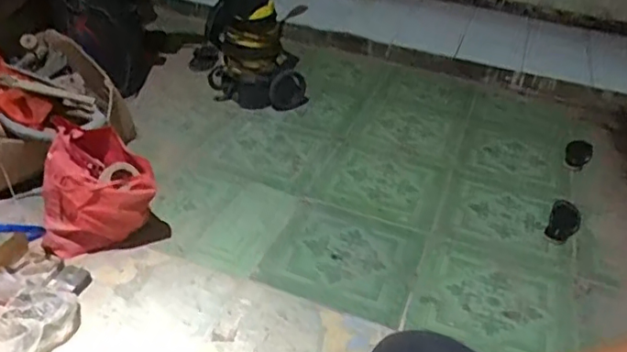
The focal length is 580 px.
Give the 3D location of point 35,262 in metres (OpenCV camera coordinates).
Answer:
(-0.644, 0.200, 1.330)

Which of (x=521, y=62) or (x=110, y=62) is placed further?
(x=521, y=62)

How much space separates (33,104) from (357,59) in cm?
131.2

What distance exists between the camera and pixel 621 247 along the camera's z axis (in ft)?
5.393

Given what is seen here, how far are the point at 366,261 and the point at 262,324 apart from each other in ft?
1.071

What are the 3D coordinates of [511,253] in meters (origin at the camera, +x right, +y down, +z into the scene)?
(0.548, 0.214, 1.589)

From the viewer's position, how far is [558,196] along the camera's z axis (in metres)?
1.800

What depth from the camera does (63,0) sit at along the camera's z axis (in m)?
1.905

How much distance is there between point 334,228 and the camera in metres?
1.598

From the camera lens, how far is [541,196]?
1.812 meters

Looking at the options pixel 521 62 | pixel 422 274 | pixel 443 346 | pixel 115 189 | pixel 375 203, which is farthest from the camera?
pixel 521 62

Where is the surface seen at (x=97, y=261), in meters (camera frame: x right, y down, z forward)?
(-0.530, 0.211, 1.413)

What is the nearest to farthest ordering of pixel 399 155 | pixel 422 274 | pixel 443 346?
pixel 443 346 < pixel 422 274 < pixel 399 155

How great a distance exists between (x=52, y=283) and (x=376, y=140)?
1.141 meters

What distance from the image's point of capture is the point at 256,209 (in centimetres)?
164.6

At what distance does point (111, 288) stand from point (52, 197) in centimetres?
26.1

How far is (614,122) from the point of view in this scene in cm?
214.2

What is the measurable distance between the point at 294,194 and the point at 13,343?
0.855 m

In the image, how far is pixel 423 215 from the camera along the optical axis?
166.6 centimetres

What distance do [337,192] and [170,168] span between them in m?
0.512

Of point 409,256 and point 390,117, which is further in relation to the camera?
point 390,117

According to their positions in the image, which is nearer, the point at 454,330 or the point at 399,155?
the point at 454,330

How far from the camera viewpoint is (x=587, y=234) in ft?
5.507
